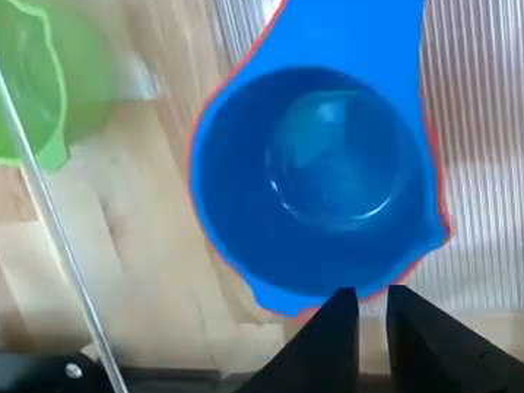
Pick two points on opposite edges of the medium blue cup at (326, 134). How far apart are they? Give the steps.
True size ≈ 7.3 cm
Edges: (193, 142), (423, 129)
Size in the image = √((423 - 193)² + (142 - 129)²) = 230 px
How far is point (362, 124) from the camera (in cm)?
18.4
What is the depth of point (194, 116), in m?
0.221
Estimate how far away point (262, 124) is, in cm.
17.7
